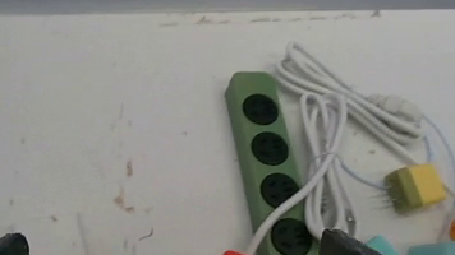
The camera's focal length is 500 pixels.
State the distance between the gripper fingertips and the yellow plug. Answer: 392 mm
